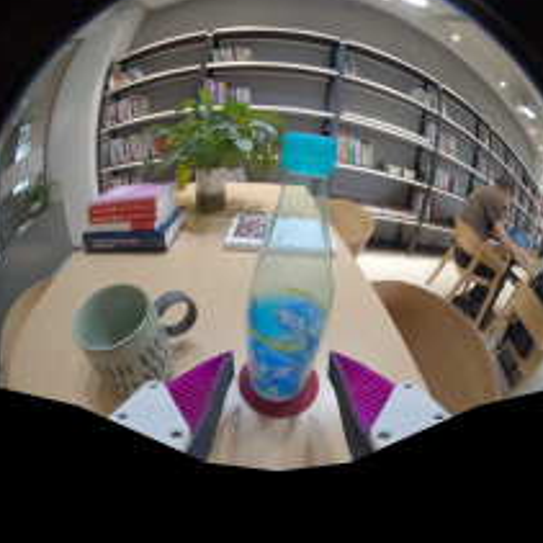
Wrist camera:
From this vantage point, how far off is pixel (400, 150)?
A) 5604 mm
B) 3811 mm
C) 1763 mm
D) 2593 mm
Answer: C
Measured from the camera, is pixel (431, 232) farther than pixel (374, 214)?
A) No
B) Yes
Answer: B
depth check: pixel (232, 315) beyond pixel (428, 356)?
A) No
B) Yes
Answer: A
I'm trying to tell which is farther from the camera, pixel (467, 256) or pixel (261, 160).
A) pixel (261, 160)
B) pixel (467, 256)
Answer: B
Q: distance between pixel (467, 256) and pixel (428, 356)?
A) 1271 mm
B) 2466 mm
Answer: A
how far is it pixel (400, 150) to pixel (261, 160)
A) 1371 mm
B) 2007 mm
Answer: B
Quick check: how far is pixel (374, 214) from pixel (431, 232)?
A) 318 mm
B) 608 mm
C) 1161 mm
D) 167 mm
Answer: C
